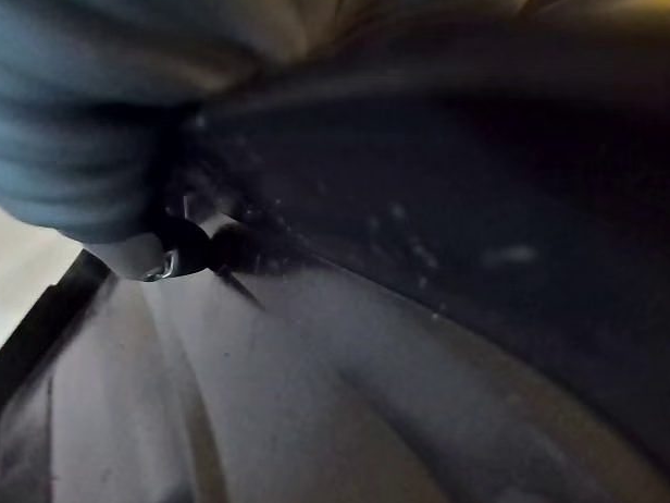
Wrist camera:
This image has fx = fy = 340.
**Question:** How far away from the viewer does point column 517, row 399 sit? (Unit: inches)
**Answer:** 2.6 inches.

**Question:** Point column 508, row 281 or point column 97, row 385: which one is farther away from the camera?
**Answer:** Point column 97, row 385.

**Question:** Taking depth into account, what's the distance between point column 542, row 438 and point column 508, row 281? (Unit: inches)
**Answer:** 1.2 inches.

**Question:** Find the depth of point column 402, row 357. (Unit: inches)
**Answer:** 3.1 inches.

**Question:** Would point column 309, row 461 be more than 1.9 inches from the camera in this shot? Return a boolean.
**Answer:** True

**Question:** From the camera, how far is point column 621, row 199? (Unit: inches)
**Answer:** 2.6 inches.

